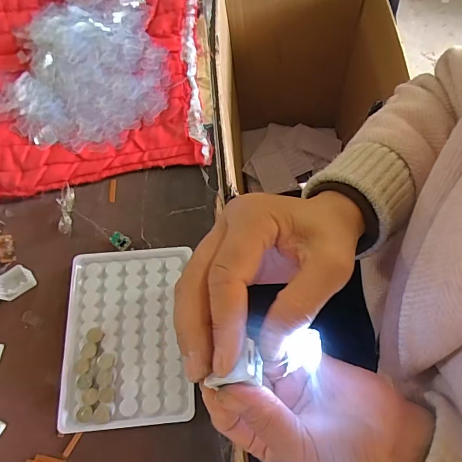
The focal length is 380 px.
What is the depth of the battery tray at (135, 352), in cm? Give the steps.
Edge pixels: (125, 251), (125, 428)
Actual size ≈ 13.6 cm
Size in the image = 428 - 251 = 177 px
Distance = focal length · actual size / size in the image = 380 · 13.6 / 177 = 29.2 cm
